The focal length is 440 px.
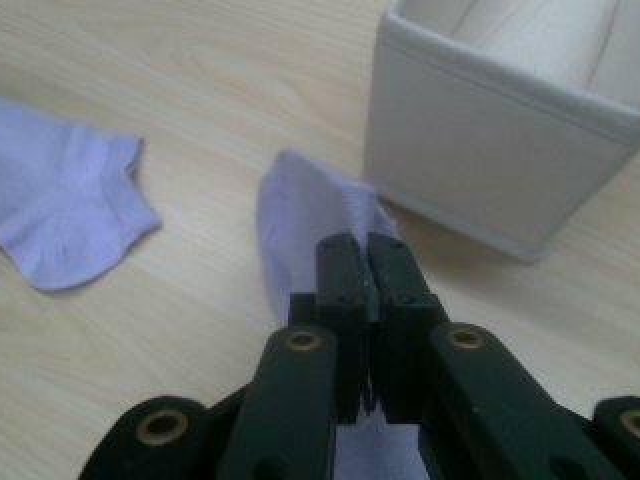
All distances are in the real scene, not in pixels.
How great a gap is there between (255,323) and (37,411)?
10.5 centimetres

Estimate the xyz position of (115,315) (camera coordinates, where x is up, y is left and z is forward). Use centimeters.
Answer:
(-3.7, 10.1, 21.4)

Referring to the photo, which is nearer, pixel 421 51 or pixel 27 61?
pixel 421 51

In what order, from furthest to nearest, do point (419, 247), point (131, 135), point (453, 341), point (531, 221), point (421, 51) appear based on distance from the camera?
point (131, 135), point (419, 247), point (531, 221), point (421, 51), point (453, 341)

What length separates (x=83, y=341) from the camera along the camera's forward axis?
0.685 ft

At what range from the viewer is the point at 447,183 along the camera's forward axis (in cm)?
21.0

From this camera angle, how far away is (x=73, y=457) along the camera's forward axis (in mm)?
187

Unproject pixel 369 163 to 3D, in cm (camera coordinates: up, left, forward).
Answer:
(4.1, -2.6, 23.2)

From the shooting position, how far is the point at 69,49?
0.971 ft

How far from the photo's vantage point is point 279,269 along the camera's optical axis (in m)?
0.209

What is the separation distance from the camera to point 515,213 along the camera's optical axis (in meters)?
0.201

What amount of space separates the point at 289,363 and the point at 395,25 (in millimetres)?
137

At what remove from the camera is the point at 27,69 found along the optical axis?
0.289m

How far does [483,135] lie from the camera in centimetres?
17.4

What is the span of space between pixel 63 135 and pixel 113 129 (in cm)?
3.1

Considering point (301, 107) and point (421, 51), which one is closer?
point (421, 51)

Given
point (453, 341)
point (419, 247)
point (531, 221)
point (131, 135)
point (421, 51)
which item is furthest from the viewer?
point (131, 135)

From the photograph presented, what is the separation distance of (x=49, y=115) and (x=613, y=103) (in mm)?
298

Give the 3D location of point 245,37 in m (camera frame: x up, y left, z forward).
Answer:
(0.138, 0.051, 0.294)

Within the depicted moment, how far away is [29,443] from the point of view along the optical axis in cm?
19.0

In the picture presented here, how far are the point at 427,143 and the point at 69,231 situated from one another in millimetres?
191

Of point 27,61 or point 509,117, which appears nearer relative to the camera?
point 509,117

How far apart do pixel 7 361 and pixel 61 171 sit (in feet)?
0.356
